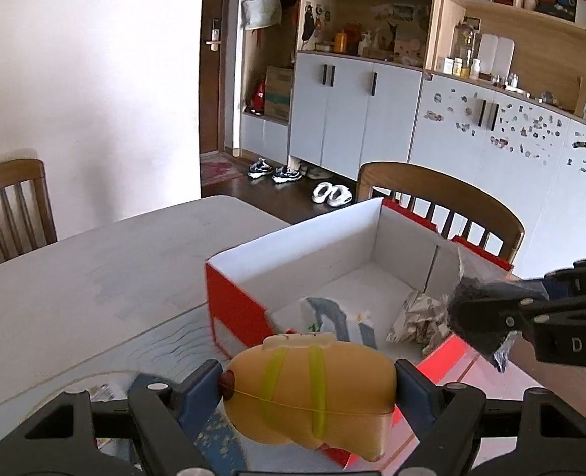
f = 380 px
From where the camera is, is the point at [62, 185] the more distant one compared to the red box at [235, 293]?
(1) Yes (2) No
1
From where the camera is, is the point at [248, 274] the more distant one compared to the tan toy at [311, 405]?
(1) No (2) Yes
2
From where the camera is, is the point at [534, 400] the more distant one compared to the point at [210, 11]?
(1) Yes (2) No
2
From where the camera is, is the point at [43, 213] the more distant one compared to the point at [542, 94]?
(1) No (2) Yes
1
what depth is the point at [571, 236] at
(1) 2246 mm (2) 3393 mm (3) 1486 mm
3
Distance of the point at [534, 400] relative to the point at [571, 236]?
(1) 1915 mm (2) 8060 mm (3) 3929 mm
1
